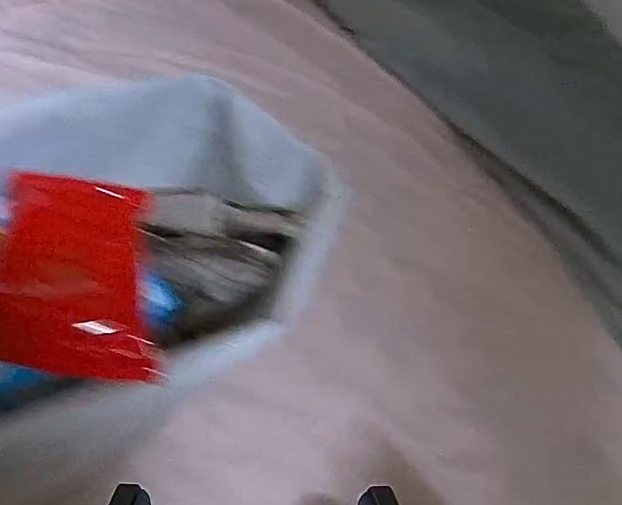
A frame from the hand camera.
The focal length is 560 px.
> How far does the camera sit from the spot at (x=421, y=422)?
337 millimetres
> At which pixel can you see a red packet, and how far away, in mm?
(x=66, y=280), 175 millimetres
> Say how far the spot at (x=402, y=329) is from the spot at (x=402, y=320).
8 millimetres
